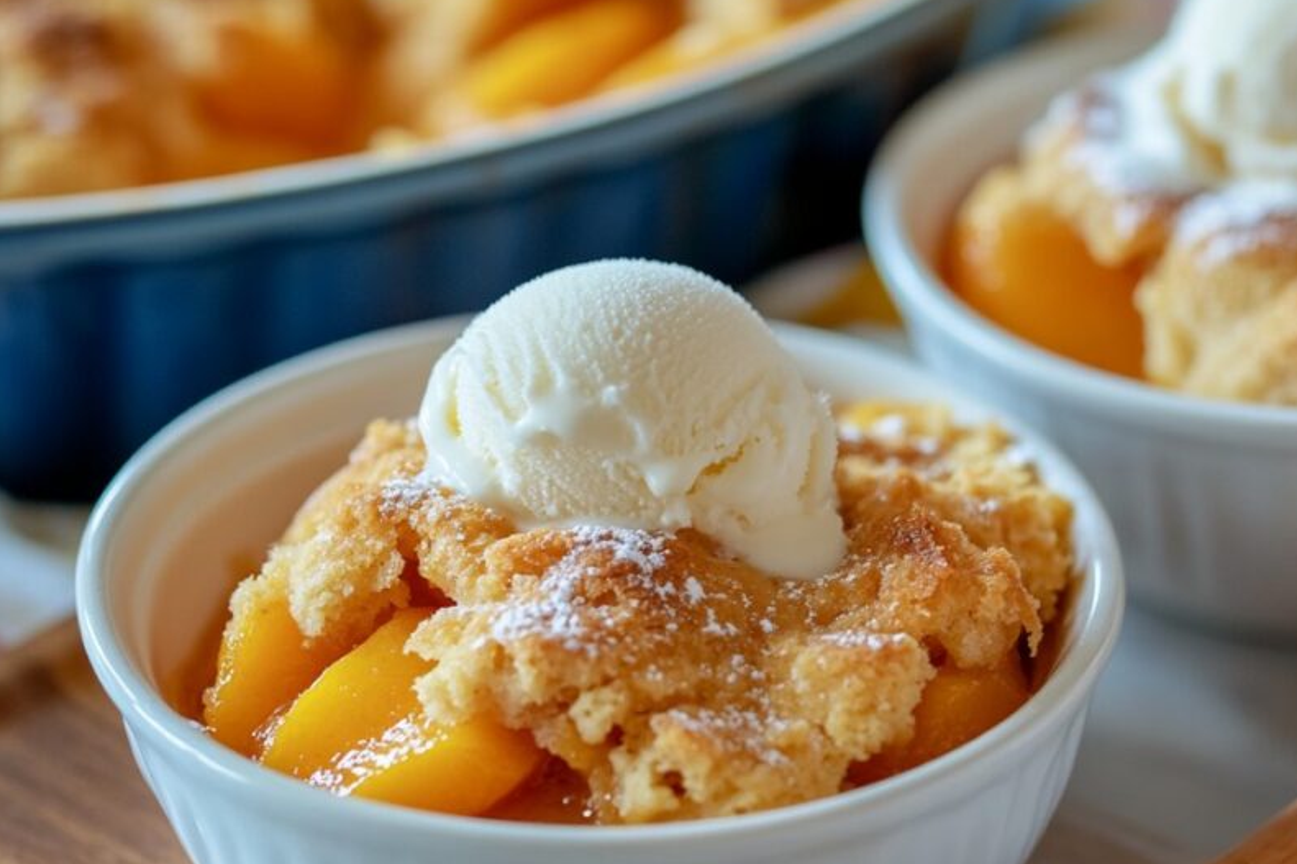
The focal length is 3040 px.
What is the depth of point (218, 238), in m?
0.468
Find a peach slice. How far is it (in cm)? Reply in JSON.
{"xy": [397, 733], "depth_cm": 34.5}
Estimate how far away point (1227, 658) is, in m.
0.452
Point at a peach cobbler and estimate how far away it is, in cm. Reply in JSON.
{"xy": [640, 577], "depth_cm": 35.4}
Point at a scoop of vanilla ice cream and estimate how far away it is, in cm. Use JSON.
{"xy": [638, 413], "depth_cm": 36.3}
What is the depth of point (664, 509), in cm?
36.6
